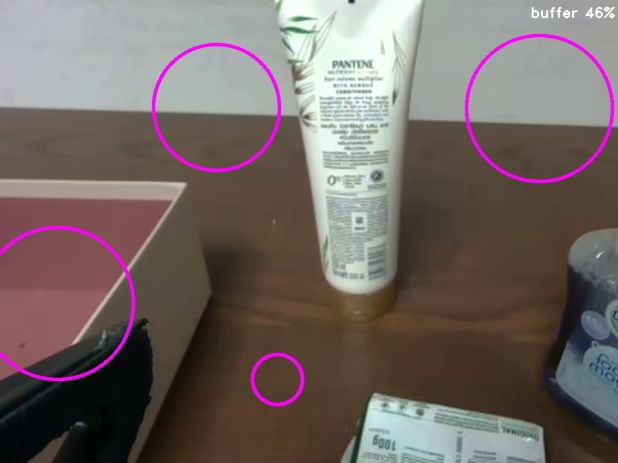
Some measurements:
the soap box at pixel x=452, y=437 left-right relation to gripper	right
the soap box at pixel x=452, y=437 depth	22.7 cm
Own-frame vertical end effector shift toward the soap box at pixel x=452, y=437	down
